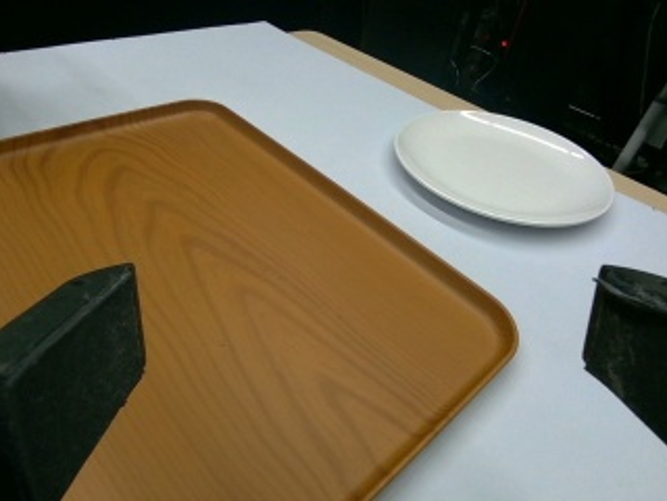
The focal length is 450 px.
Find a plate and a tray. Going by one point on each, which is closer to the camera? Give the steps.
Plate: at (490, 161), depth: about 44.1 cm
Tray: at (328, 341), depth: about 26.3 cm
Compare the depths: 26.3 < 44.1
Closer to the camera: tray
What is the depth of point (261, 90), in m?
0.522
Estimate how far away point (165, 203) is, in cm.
34.1
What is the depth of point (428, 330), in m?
0.278
